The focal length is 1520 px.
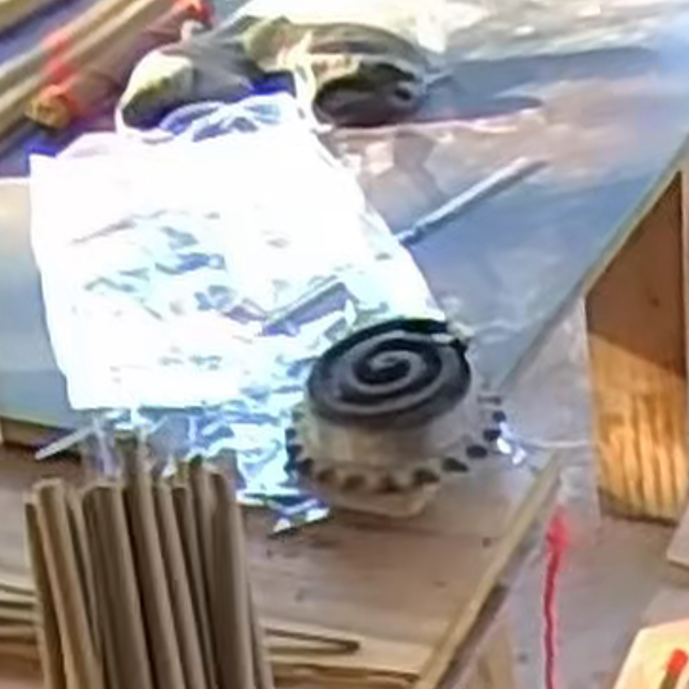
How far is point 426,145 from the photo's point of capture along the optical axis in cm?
88.6

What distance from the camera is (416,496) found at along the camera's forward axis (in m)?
0.597

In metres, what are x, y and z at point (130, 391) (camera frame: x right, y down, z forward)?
(-0.091, 0.020, 0.649)

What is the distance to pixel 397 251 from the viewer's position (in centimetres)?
74.6

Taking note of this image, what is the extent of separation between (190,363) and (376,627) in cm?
17.7

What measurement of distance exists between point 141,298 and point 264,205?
0.104 metres

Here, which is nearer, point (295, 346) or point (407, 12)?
point (295, 346)

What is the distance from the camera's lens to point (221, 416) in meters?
0.644

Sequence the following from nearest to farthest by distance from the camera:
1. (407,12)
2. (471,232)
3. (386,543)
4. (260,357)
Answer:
(386,543) < (260,357) < (471,232) < (407,12)

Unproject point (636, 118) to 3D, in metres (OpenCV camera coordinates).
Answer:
(0.168, -0.130, 0.871)

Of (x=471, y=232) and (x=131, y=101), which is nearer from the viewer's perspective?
(x=471, y=232)

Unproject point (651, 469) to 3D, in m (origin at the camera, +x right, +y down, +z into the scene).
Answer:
(0.252, 0.103, 1.231)

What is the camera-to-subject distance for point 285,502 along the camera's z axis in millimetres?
602

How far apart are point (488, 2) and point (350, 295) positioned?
45.7 centimetres

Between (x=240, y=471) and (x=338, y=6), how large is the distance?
0.653 m

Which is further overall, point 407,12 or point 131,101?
point 407,12

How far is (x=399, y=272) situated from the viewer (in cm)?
72.9

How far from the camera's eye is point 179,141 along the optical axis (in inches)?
34.92

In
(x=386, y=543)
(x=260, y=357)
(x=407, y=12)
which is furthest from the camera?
(x=407, y=12)

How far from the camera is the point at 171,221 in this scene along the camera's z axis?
31.93 inches

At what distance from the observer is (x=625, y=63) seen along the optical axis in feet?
3.177

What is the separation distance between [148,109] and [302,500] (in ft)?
1.320

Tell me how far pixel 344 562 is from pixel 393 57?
437 mm
